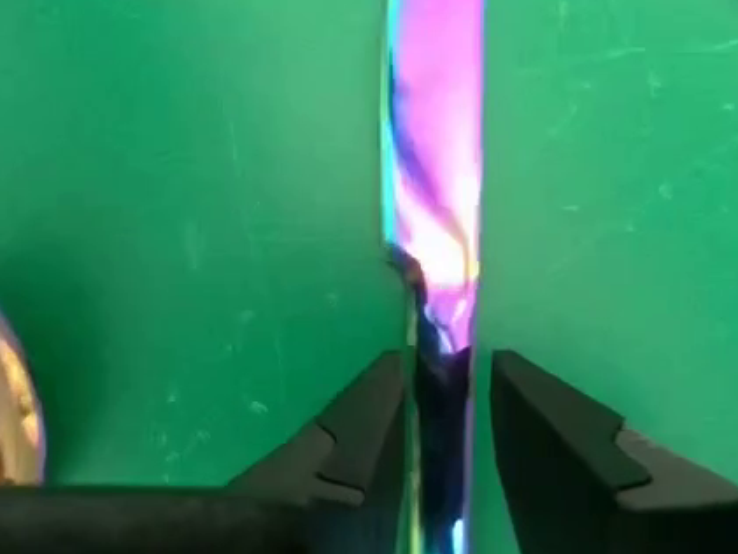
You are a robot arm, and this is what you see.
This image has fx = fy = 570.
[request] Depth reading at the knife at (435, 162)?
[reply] 10.8 centimeters
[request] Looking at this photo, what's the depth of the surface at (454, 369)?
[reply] 10.5 centimeters
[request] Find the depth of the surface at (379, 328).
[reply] 11.2 centimeters
